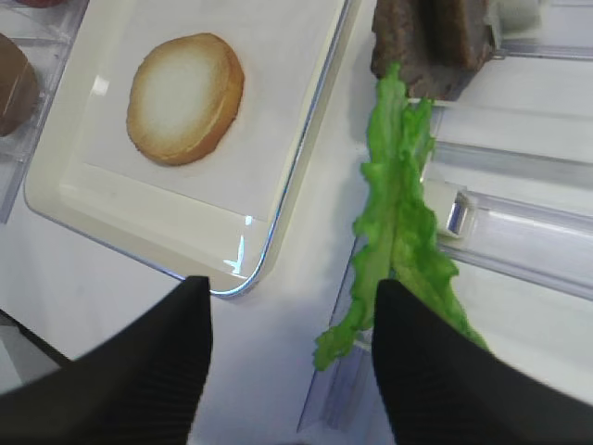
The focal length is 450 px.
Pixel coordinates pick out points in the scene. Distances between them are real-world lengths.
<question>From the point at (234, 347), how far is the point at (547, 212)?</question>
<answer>~187 mm</answer>
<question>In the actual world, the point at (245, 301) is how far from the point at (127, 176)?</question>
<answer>~150 mm</answer>
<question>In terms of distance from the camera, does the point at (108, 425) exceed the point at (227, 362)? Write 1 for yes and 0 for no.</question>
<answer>0</answer>
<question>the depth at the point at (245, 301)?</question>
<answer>~281 mm</answer>
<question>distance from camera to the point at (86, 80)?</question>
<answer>~395 mm</answer>
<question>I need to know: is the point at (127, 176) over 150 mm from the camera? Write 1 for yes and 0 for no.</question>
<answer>1</answer>
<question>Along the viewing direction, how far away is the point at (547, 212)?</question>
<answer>~211 mm</answer>
